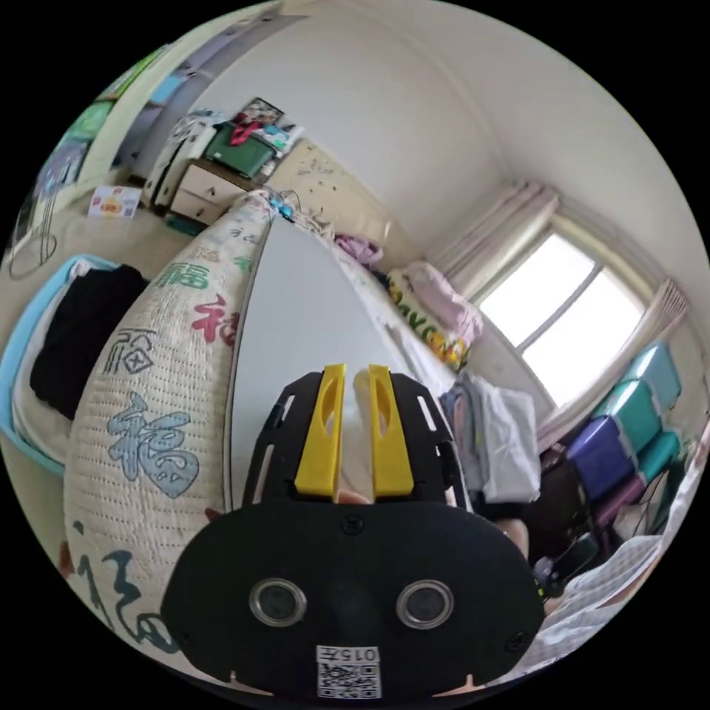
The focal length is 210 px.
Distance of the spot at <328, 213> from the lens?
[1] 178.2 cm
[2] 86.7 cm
1

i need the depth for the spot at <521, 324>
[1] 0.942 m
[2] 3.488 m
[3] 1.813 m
3

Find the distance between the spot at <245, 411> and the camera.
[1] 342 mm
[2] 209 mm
2

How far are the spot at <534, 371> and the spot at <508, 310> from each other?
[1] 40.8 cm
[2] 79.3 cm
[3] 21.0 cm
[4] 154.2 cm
2

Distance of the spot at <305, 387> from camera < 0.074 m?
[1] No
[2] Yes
1

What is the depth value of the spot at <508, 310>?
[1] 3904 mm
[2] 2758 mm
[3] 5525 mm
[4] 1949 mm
4

